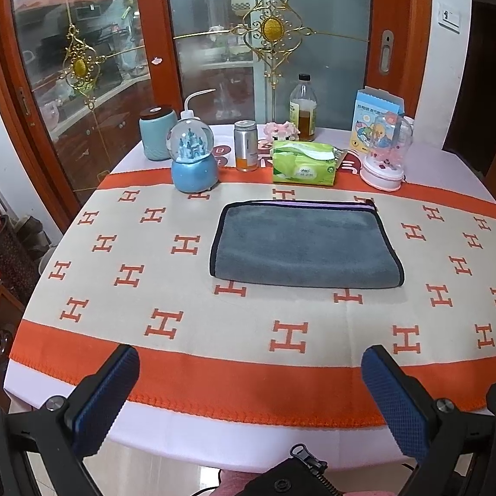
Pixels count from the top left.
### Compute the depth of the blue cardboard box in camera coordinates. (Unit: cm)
53.1 cm.

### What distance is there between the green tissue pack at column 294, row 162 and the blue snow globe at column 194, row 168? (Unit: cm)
20.2 cm.

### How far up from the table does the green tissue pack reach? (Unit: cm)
7.2 cm.

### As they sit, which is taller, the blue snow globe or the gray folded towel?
The blue snow globe.

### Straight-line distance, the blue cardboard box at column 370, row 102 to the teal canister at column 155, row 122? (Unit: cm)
55.2 cm.

